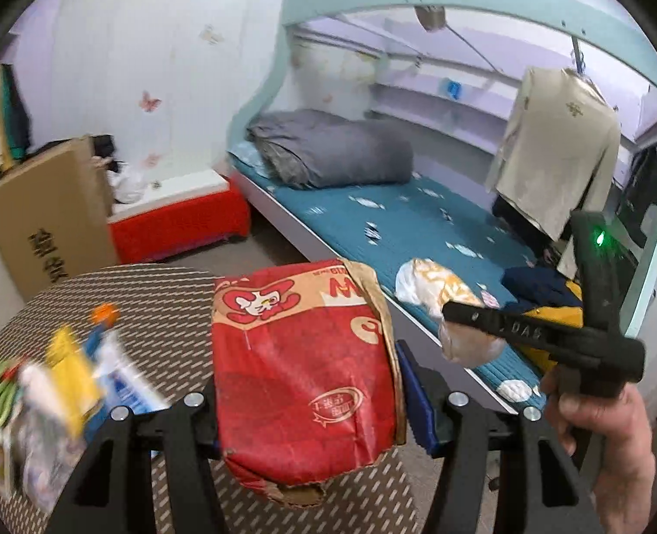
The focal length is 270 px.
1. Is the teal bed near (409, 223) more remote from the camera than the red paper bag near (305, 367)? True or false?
true
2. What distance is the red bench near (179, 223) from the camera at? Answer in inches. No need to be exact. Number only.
48
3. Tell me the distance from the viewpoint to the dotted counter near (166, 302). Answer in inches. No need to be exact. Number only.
10
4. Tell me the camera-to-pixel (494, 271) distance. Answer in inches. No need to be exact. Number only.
37
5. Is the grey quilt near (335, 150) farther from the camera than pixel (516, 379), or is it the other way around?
grey quilt near (335, 150)
